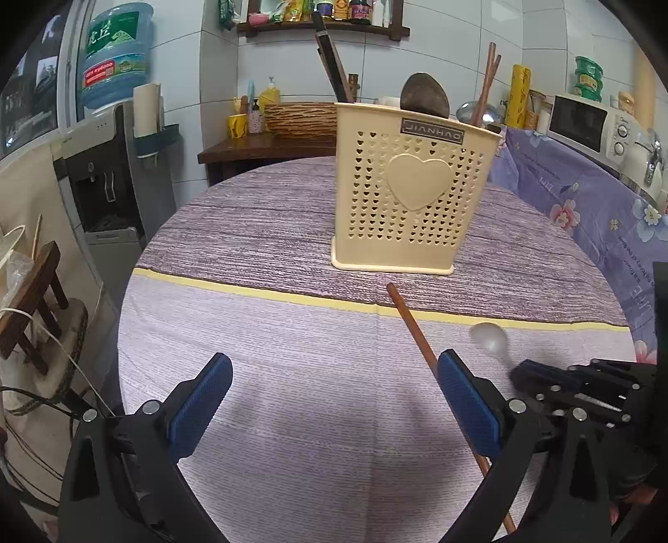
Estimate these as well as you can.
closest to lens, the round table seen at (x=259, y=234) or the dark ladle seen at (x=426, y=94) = dark ladle
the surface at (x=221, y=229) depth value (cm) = 30.1
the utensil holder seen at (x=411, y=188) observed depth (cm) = 19.3
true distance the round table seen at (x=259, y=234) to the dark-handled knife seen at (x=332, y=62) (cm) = 20.9
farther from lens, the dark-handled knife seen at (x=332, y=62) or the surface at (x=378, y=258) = surface at (x=378, y=258)
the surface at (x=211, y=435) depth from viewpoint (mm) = 122
